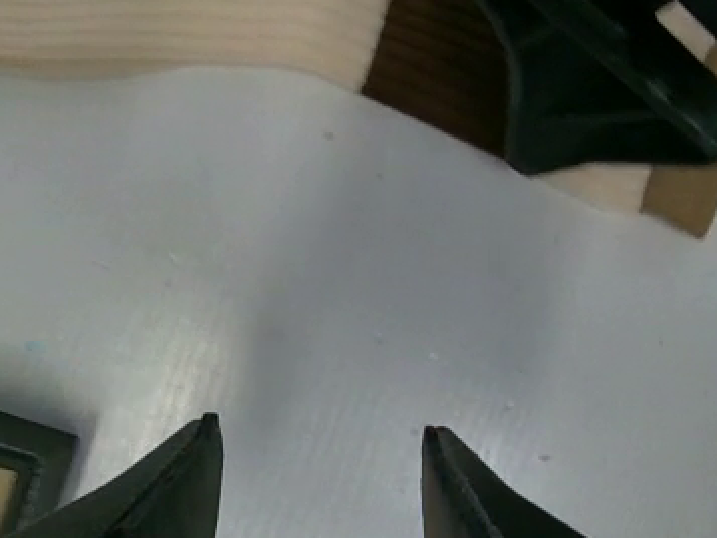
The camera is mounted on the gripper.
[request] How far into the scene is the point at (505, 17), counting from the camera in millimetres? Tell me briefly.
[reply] The depth at the point at (505, 17) is 192 millimeters.
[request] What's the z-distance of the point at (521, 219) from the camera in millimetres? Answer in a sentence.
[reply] The camera's distance to the point at (521, 219) comes out to 291 millimeters.
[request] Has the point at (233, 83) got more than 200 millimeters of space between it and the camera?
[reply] Yes
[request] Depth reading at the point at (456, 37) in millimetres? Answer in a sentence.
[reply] Relative to the camera, the point at (456, 37) sits at a depth of 289 millimeters.
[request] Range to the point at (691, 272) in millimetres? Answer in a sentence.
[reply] In camera coordinates, the point at (691, 272) has a depth of 296 millimeters.
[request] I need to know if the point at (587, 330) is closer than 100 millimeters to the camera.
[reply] No
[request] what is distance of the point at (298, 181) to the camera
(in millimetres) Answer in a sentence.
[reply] In this image, the depth of the point at (298, 181) is roughly 284 millimeters.
